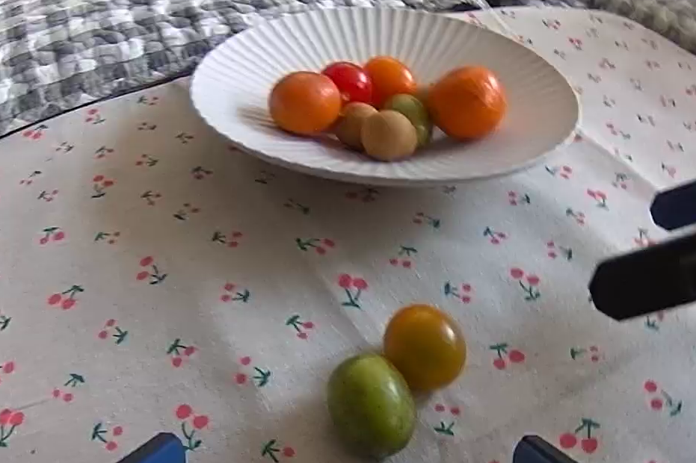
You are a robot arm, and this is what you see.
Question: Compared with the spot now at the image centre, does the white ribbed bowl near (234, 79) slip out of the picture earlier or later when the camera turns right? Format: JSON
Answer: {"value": "earlier"}

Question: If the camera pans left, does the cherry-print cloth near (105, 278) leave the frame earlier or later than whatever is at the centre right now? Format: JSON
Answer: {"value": "later"}

